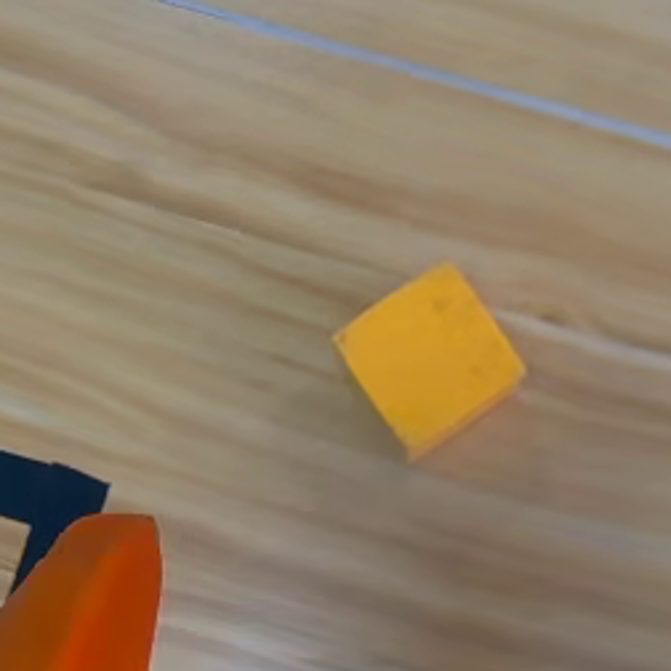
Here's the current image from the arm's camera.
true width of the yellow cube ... 4.1 centimeters
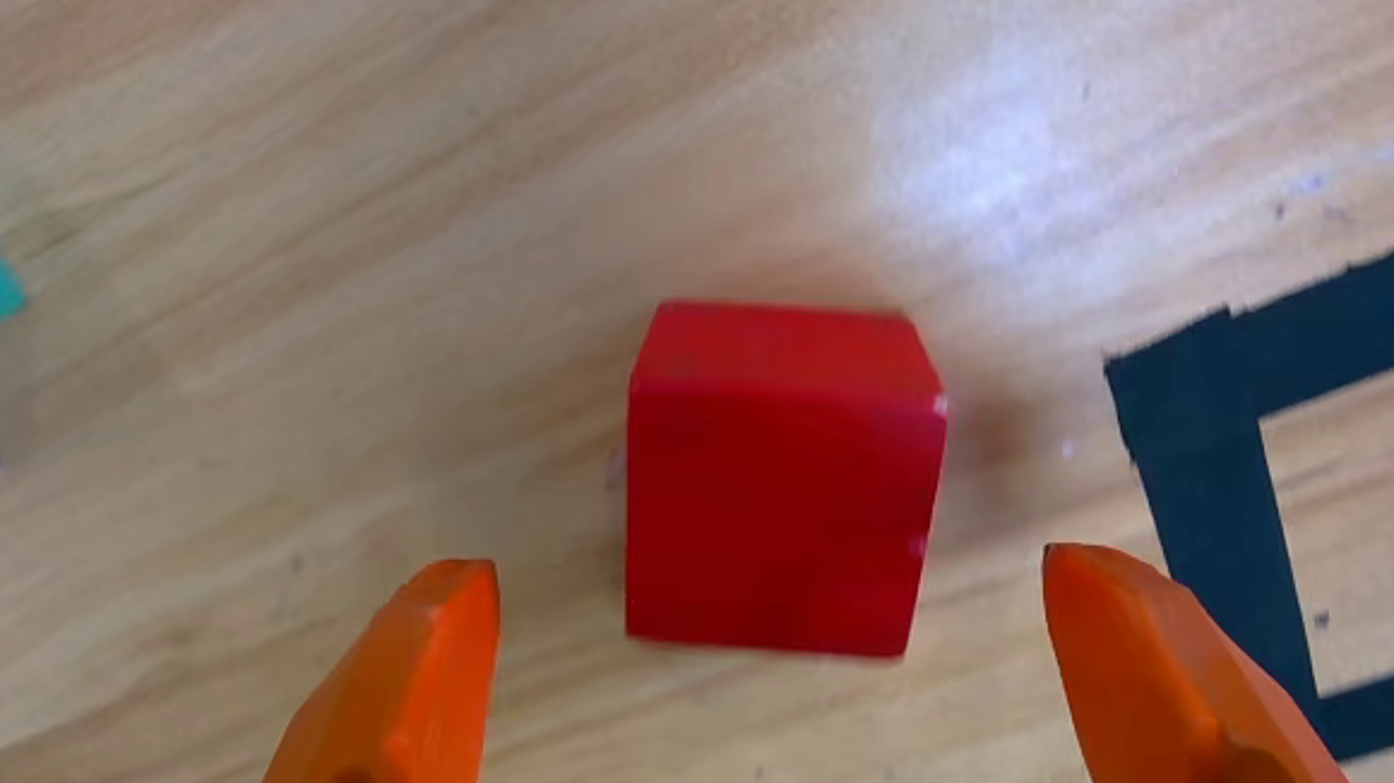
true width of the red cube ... 4.0 centimeters
